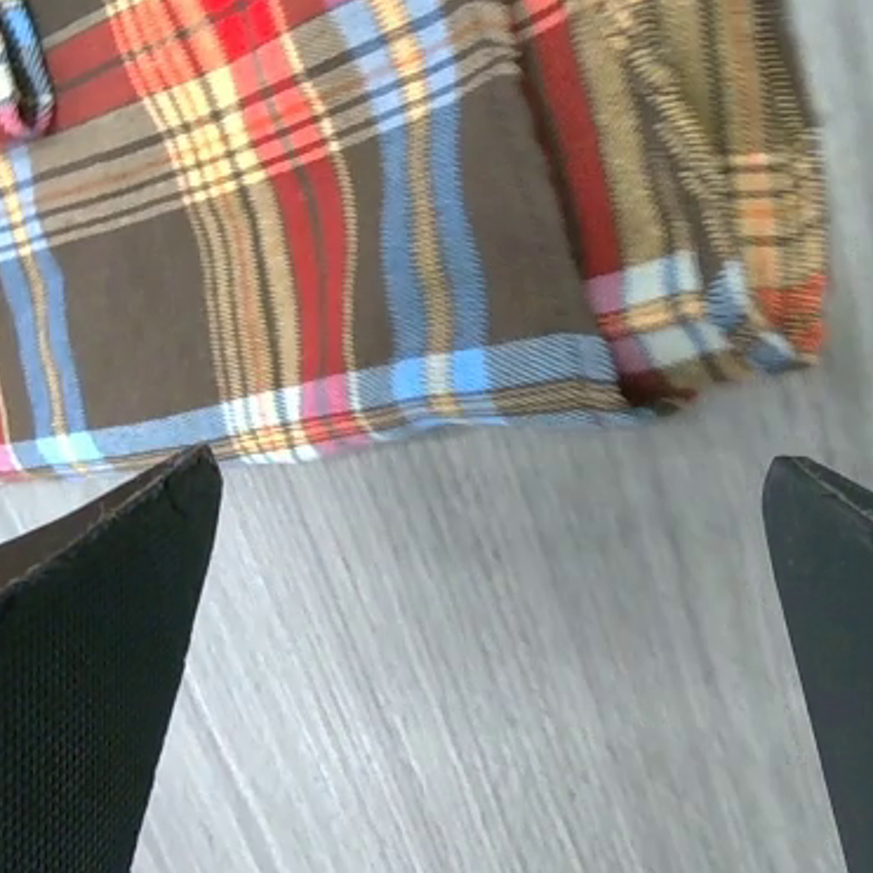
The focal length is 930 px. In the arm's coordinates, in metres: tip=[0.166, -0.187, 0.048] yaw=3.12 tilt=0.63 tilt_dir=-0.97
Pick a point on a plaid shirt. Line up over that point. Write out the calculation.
Plaid shirt: at (271, 121)
Spot straight below the gripper: (531, 436)
Gap right in the image ≈ -0.064 m
Gap up in the image ≈ 0.048 m
Image right, in the arm's axes = (cos(yaw), sin(yaw)) = (cos(3.12), sin(3.12)) = (-1.000, 0.022)
Image up, in the arm's axes = (-sin(yaw), cos(yaw)) = (-0.022, -1.000)
Move = gap right × image right + gap up × image up = -0.064 × (-1.000, 0.022) + 0.048 × (-0.022, -1.000) = (0.063, -0.049) m
Goal = tip + move = (0.166, -0.187) + (0.063, -0.049) = (0.229, -0.236) m
Distance to move = √(0.063² + (-0.049)²) = 0.080 m
Lined up already (within 0.02 m)? 0.080 ≥ 0.02, so no
